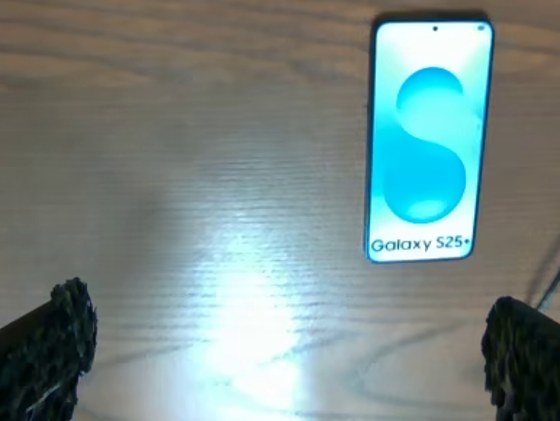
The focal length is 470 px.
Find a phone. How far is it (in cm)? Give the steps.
Location: (428, 45)
Edges: (425, 259), (433, 14)
Size in the image = sqrt((433 - 425)**2 + (259 - 14)**2) = 245 px
Real size ~ 15.8 cm
Depth = focal length * real size / size in the image = 470 * 15.8 / 245 = 30.3 cm
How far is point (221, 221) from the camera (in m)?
0.306
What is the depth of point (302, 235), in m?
0.314
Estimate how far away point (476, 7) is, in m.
0.285
